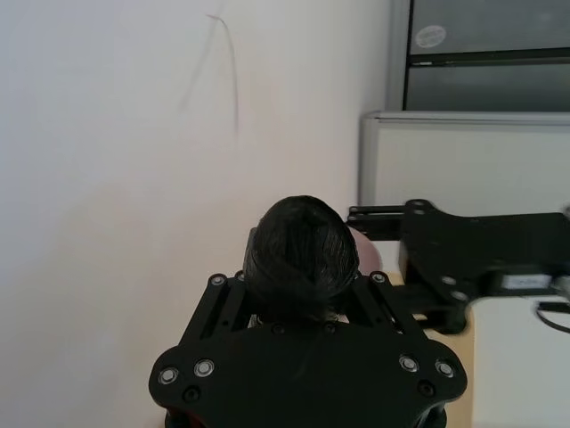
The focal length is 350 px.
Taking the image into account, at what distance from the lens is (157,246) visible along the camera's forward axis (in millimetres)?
306

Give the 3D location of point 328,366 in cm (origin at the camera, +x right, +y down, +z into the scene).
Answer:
(1.5, 5.3, 12.2)

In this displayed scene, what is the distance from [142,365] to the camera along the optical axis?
0.31 meters

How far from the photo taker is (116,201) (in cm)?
26.0

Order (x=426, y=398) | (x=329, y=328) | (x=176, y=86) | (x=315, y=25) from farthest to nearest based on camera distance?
(x=315, y=25) > (x=176, y=86) > (x=329, y=328) > (x=426, y=398)

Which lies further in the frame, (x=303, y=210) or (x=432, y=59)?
(x=432, y=59)

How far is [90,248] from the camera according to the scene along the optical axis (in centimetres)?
24.7

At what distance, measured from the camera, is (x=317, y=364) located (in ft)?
0.40

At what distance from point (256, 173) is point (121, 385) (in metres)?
0.26

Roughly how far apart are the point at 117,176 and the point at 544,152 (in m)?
0.81

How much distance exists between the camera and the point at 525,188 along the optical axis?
75.3cm

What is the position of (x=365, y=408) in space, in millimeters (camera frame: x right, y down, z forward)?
(25, 60, 107)

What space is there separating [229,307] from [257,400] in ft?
0.14

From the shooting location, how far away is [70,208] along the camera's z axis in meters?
0.23

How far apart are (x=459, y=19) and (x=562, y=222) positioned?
0.79m

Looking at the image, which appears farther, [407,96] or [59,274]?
[407,96]

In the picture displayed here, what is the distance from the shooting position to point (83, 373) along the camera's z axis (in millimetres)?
258

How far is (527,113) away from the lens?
68.8cm

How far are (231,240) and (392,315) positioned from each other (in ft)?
0.95

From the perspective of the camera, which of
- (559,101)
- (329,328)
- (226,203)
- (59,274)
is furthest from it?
(559,101)

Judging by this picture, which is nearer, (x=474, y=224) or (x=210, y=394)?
(x=210, y=394)

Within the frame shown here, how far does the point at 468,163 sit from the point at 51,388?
2.700 feet

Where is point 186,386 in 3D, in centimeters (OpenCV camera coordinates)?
(-3.3, 5.7, 11.6)
